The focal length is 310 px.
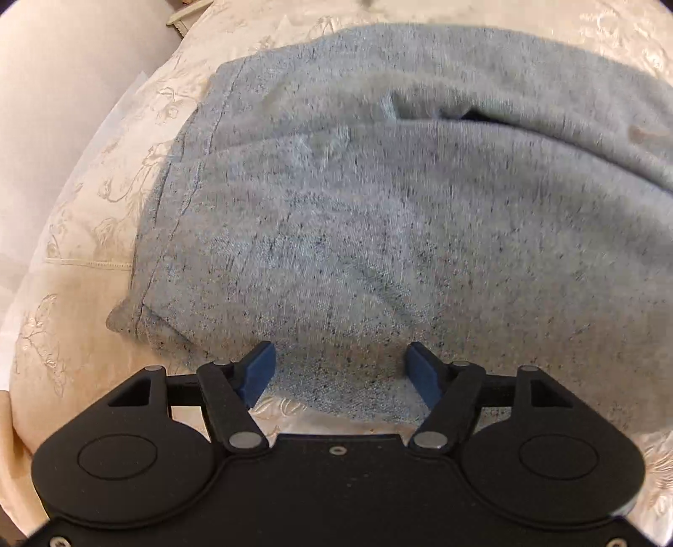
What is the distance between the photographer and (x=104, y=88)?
0.815 metres

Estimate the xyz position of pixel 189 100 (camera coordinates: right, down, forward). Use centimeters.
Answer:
(-19.6, -22.6, 32.5)

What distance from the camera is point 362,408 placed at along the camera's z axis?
145 mm

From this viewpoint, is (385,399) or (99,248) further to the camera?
(99,248)

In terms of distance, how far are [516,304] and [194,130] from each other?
0.329 metres

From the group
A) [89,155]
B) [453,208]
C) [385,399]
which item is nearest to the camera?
[385,399]

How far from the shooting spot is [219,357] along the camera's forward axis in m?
0.163

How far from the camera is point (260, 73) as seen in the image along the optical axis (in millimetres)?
299

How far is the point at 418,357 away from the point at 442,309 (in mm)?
42

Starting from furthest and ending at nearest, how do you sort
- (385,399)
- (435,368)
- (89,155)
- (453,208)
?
1. (89,155)
2. (453,208)
3. (385,399)
4. (435,368)

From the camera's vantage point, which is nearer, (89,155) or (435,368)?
(435,368)

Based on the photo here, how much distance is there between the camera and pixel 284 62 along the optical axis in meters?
0.297

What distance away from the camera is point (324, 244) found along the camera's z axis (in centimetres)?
17.2

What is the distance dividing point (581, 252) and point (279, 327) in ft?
0.614

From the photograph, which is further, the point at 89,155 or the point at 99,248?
the point at 89,155

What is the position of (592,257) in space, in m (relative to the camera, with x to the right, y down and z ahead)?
(0.159, -0.011, 0.152)

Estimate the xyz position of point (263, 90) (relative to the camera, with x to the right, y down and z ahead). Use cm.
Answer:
(-8.1, -19.1, 27.8)

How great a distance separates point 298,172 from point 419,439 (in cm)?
17.5

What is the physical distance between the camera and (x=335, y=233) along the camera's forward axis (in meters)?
0.174

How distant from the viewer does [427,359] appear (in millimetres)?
118

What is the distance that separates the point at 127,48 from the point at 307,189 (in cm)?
147.6

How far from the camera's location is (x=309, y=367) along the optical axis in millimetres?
153

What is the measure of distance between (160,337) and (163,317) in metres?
0.015
